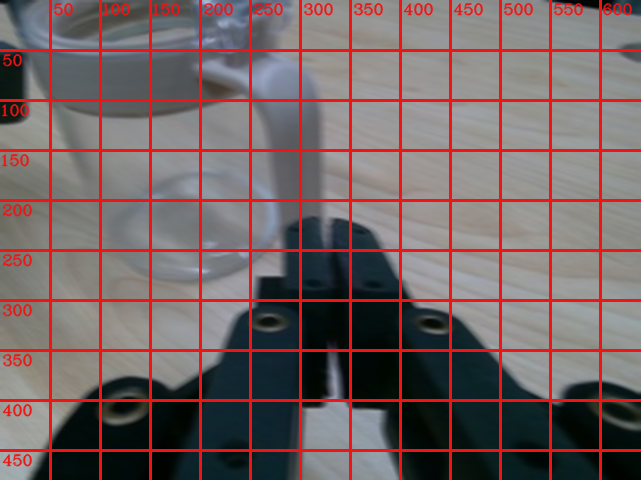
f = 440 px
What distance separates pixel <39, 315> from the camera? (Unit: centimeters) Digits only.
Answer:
15.9
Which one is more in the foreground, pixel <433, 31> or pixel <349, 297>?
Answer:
pixel <349, 297>
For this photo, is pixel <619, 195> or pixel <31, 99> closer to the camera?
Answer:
pixel <619, 195>
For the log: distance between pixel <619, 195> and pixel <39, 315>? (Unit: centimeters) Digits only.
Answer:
26.4
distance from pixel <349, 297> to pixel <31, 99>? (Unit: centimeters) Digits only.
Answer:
30.3
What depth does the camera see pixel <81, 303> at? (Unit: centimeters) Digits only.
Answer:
16.3
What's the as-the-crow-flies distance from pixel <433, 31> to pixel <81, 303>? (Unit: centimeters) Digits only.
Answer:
34.3
